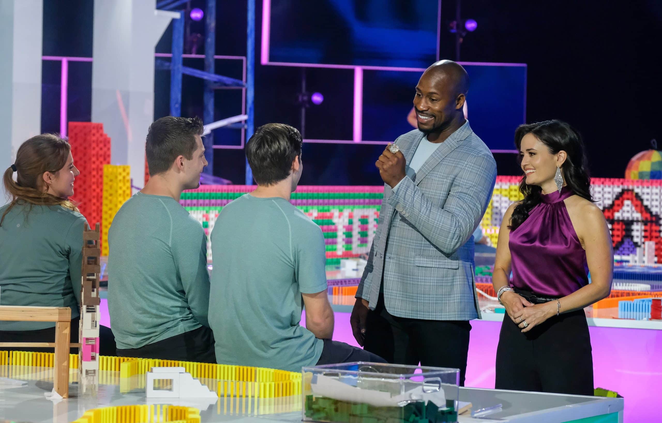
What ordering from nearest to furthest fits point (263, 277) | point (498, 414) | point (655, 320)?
point (498, 414) < point (263, 277) < point (655, 320)

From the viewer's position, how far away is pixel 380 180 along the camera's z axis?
332 inches

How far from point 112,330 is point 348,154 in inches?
249

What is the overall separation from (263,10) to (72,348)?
638 centimetres

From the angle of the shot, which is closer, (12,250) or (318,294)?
(318,294)

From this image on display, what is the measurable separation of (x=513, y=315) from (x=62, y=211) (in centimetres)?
142

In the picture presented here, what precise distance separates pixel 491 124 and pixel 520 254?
244 inches

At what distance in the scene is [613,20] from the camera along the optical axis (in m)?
8.07

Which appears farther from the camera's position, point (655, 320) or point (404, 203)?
point (655, 320)

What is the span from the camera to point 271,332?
190 centimetres

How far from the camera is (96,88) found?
18.2ft

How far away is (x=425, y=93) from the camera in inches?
91.9

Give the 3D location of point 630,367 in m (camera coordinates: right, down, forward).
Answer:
(1.44, 0.75, 3.74)

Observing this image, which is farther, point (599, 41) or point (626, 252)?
point (599, 41)

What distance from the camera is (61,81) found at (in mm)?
7348

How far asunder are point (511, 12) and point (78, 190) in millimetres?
5031

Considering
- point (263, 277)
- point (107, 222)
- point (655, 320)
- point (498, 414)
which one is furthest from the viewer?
point (107, 222)

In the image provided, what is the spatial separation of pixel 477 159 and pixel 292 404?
1099 millimetres

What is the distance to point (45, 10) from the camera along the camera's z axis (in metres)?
6.94

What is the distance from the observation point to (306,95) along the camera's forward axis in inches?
326

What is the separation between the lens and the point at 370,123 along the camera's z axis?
8383mm

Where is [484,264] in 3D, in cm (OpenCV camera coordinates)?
(111, 38, 564)

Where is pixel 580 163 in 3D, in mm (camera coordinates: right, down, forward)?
(743, -143, 2316)
